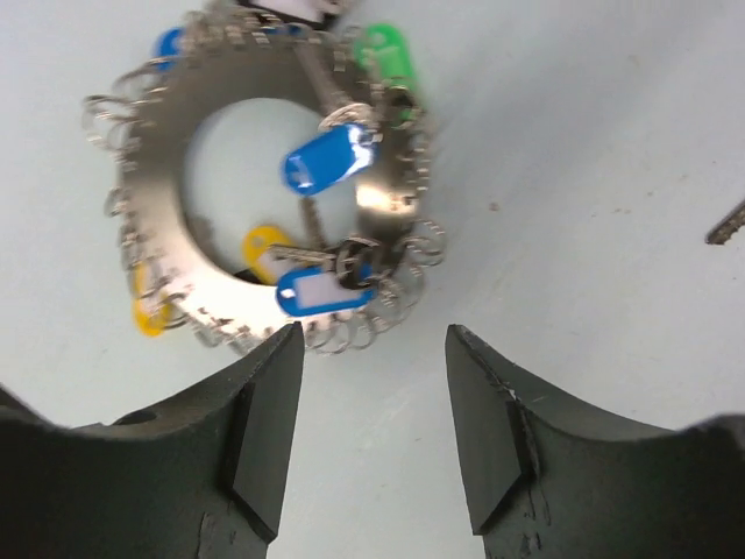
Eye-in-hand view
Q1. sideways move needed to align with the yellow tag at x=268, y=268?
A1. Maybe 2.0 in to the left.

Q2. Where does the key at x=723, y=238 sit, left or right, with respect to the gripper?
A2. I'd say right.

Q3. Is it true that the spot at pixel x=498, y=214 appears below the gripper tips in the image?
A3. No.

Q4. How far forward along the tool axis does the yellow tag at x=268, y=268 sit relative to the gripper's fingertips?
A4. Still 2.5 in.

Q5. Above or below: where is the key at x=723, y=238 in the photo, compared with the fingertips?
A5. In the photo, the key at x=723, y=238 is above the fingertips.

